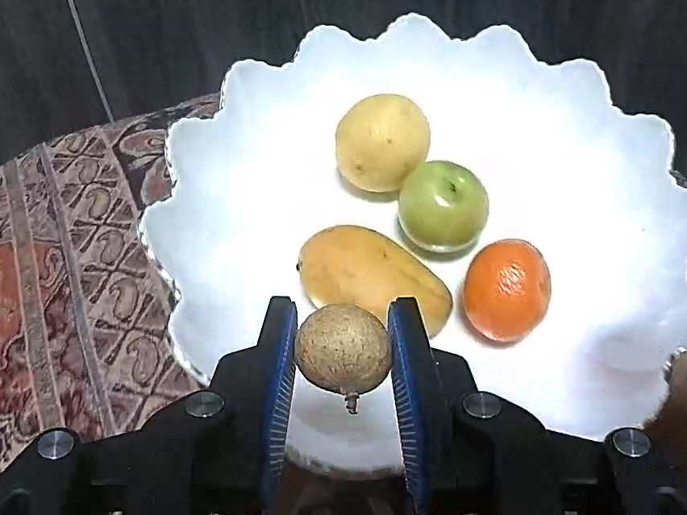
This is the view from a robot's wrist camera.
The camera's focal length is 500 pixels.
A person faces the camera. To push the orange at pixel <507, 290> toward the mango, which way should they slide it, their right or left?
right

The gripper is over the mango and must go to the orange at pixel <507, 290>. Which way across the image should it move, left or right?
right

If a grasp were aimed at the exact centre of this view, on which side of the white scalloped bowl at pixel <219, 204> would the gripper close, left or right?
right

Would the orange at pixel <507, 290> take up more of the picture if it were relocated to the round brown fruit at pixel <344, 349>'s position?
yes

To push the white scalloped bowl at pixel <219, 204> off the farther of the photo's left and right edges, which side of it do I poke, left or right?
left

